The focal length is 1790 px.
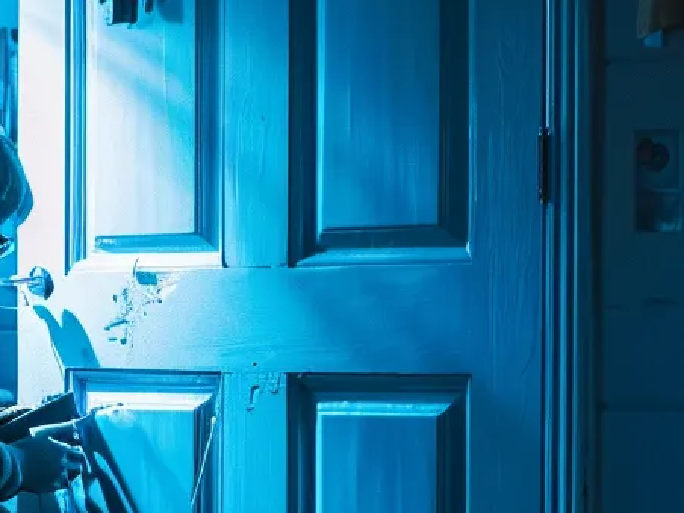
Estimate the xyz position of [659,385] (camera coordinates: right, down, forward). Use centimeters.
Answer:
(41, 17, 249)

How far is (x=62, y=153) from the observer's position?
9.38 feet

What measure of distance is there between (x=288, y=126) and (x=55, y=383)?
56 centimetres

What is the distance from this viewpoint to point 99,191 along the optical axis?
2.82m

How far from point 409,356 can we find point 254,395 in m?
0.24

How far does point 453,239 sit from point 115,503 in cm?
66

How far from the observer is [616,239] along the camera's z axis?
2504 mm

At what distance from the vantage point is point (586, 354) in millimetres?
2479

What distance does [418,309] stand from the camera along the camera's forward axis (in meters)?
2.58

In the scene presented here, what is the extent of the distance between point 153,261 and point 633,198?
28.2 inches

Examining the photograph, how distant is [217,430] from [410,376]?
1.03 ft

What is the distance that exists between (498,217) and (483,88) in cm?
18

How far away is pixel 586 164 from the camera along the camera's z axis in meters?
2.49

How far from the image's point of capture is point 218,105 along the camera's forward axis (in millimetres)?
2729

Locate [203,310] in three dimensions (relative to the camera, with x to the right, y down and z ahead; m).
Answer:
(-0.21, 0.08, 2.69)

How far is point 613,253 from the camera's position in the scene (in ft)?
8.22

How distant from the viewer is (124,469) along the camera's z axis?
8.99 ft

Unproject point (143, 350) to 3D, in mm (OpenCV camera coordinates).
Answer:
(-304, 143, 2735)
